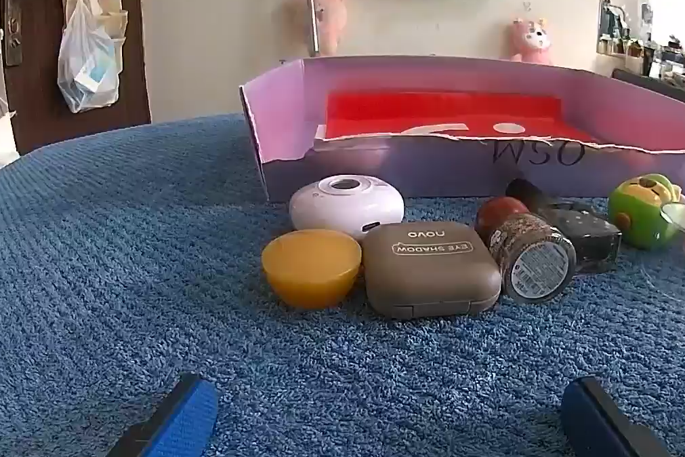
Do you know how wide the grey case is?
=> roughly 4.6 cm
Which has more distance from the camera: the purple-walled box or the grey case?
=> the purple-walled box
